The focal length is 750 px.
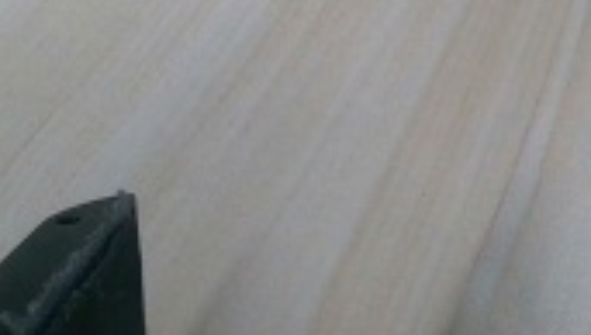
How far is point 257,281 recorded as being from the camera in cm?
12.7

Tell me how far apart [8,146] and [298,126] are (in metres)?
0.051

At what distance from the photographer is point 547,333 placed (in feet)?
0.416

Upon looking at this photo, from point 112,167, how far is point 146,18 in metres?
0.031

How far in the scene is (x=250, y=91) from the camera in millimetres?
142

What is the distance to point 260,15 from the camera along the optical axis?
149 millimetres

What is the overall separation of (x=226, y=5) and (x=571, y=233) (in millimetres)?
79

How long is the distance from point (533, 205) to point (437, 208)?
0.019 metres

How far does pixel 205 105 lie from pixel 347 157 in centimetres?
2.8

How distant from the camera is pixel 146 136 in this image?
0.447 feet

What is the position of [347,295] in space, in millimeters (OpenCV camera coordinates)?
(9, 22, 127)

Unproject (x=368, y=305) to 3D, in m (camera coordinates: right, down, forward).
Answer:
(0.012, 0.024, 0.127)

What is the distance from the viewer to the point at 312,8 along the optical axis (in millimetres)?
150

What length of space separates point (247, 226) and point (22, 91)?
0.156 ft

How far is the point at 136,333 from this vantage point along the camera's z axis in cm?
9.1

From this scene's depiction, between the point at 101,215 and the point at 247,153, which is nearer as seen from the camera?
the point at 101,215

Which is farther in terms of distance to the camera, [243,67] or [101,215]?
[243,67]

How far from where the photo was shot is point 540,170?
0.458 ft

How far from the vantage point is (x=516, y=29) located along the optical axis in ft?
0.500

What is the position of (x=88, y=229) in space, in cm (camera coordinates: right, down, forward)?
(-2.2, 0.7, 8.2)

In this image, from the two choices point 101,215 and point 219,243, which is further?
point 219,243
